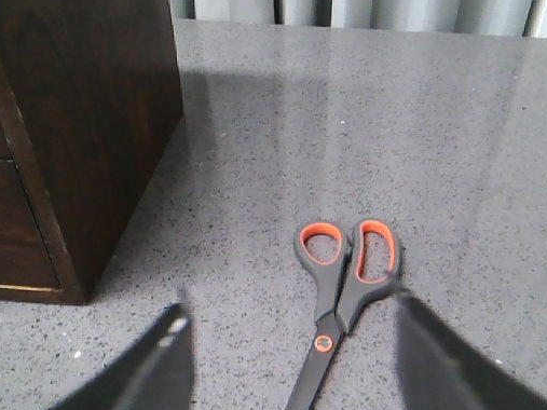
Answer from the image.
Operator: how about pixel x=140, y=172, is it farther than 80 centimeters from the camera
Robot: No.
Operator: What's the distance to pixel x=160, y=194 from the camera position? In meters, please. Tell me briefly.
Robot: The z-distance from the camera to pixel x=160, y=194 is 0.439 meters.
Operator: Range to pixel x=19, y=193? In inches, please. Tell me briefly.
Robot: The depth of pixel x=19, y=193 is 11.5 inches.
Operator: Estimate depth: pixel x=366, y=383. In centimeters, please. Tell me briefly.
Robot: In this image, the depth of pixel x=366, y=383 is roughly 30.5 centimeters.
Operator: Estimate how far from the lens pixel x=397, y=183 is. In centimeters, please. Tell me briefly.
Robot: Measured from the camera, pixel x=397, y=183 is 44.6 centimeters away.
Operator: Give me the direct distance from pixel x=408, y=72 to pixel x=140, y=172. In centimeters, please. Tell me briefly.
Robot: Straight-line distance, pixel x=408, y=72 to pixel x=140, y=172: 34.1 centimeters.
